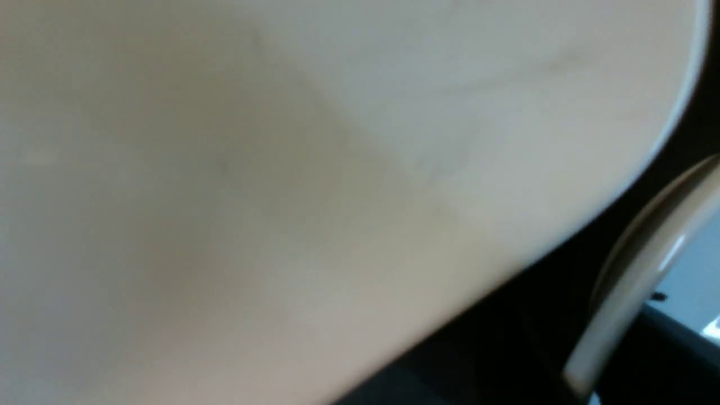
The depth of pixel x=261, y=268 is 95 mm.
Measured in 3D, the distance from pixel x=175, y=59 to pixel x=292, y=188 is 28 mm.
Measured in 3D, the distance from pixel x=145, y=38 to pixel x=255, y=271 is 43 mm.
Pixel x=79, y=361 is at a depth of 95 mm.
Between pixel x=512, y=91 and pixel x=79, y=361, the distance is 94 mm.
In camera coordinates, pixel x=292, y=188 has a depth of 91 mm.
